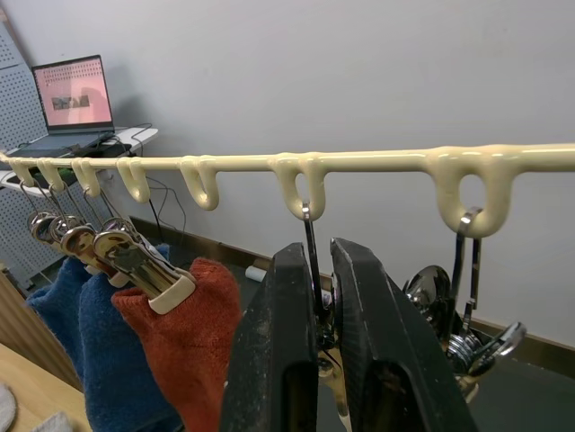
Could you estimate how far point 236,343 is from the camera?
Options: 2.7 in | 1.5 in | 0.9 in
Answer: 2.7 in
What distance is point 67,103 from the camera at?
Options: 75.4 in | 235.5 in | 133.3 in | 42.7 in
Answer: 42.7 in
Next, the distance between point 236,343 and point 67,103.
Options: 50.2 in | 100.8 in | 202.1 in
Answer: 50.2 in
